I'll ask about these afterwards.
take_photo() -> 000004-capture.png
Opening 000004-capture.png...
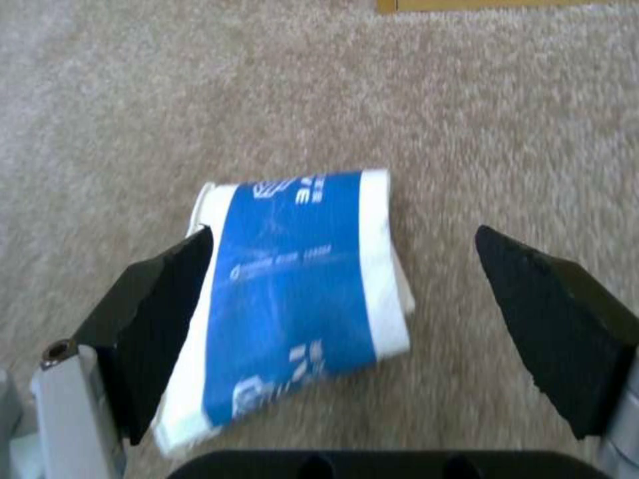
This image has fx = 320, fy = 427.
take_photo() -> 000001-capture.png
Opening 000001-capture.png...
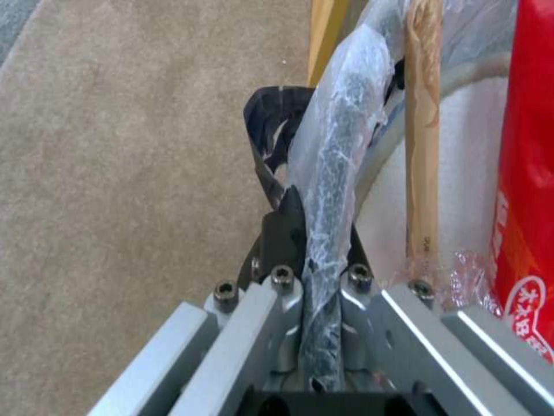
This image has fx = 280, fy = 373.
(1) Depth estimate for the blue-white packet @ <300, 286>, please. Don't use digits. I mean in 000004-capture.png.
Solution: seventeen centimetres
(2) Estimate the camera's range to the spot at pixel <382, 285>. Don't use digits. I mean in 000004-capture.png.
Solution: sixteen centimetres
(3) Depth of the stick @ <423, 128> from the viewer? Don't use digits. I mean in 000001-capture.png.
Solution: eleven centimetres
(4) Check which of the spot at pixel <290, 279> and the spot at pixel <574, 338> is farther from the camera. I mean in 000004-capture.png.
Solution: the spot at pixel <290, 279>
